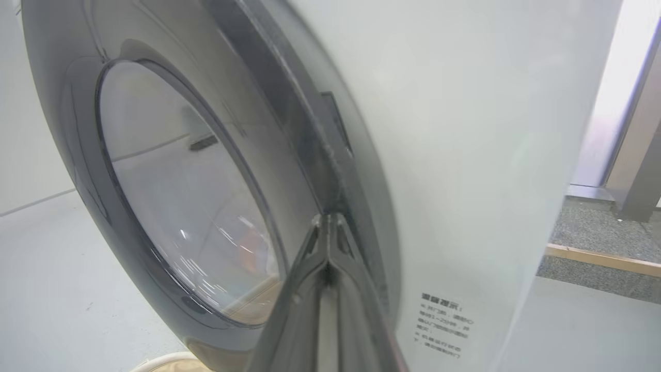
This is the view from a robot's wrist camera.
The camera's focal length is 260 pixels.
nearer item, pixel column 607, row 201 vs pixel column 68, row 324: pixel column 68, row 324
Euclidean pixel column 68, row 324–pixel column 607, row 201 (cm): 161.4
